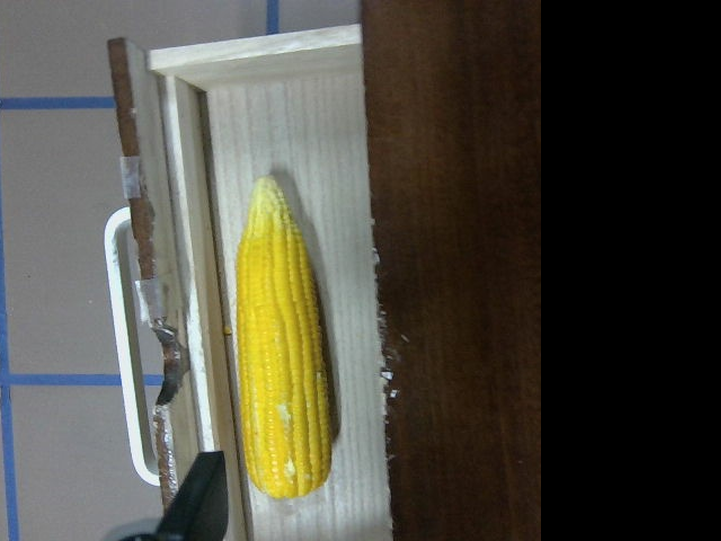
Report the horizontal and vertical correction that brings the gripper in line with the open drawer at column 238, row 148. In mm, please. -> Left by 78mm / up by 116mm
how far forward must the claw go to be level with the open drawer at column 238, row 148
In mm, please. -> 182mm
